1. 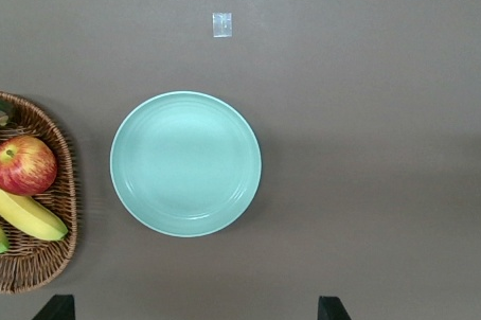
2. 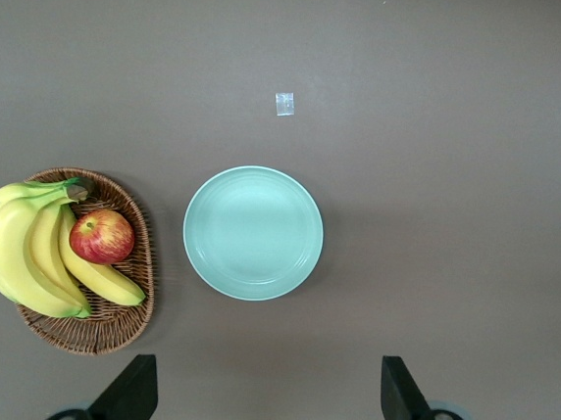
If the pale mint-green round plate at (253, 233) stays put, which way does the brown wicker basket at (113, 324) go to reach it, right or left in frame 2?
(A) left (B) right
(B)
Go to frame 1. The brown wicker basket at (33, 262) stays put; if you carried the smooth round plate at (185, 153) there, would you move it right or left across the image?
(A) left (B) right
(A)
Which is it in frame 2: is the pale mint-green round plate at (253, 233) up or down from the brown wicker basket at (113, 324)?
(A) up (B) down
(A)
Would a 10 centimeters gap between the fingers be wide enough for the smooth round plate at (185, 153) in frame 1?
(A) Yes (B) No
(B)
